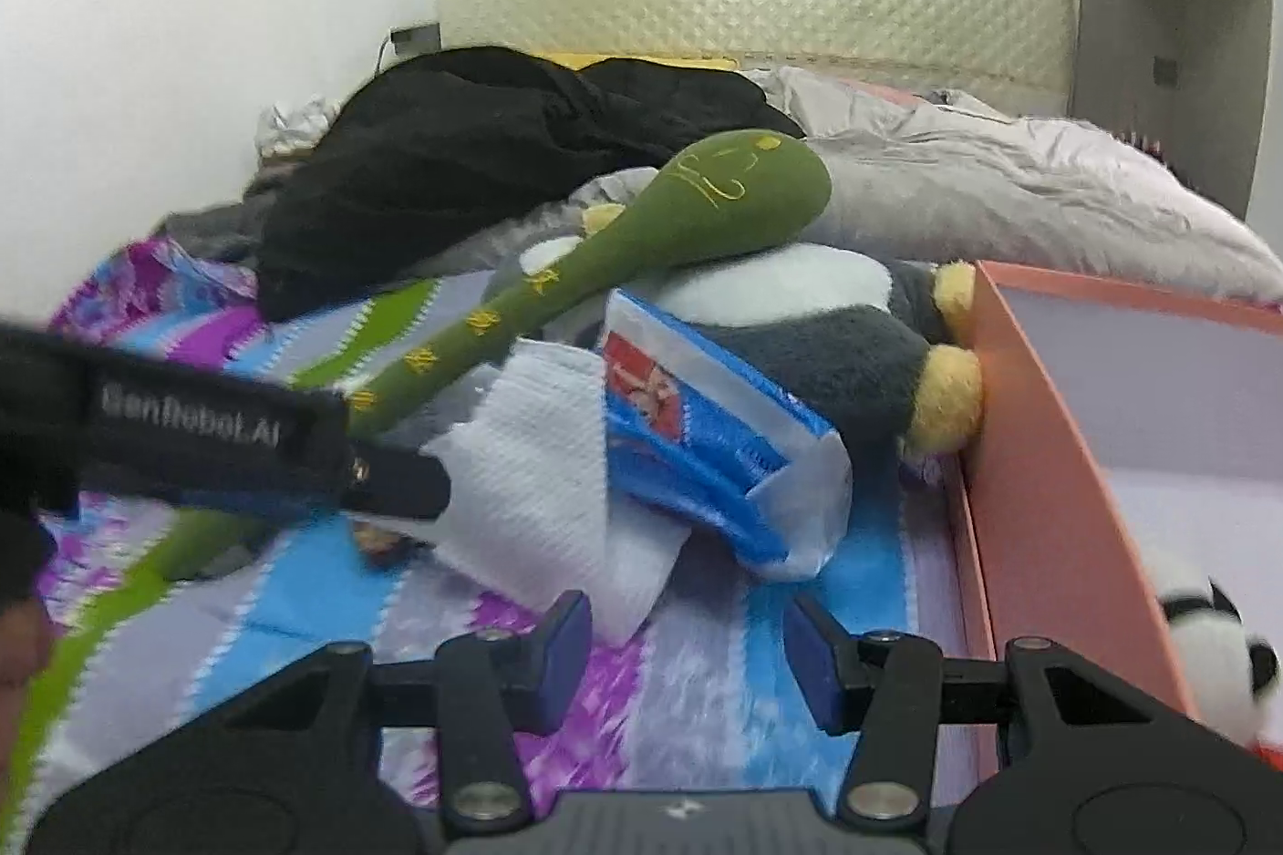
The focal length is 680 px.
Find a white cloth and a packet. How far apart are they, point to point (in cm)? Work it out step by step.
White cloth: pixel (549, 483), depth ≈ 26.4 cm
Packet: pixel (704, 447), depth ≈ 28.7 cm
Difference in the image plane ≈ 6.3 cm
Depth difference = 28.7 - 26.4 = 2.3 cm
Distance = sqrt(difference in the image plane^2 + depth difference^2) = sqrt(6.3^2 + 2.3^2) = 6.7 cm
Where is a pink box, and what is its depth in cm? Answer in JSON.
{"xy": [1041, 465], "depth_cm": 19.9}
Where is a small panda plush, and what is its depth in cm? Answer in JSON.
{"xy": [1215, 647], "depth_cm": 16.7}
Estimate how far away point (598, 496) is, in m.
0.26
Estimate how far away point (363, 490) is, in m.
0.16
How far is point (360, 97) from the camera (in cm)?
63.4
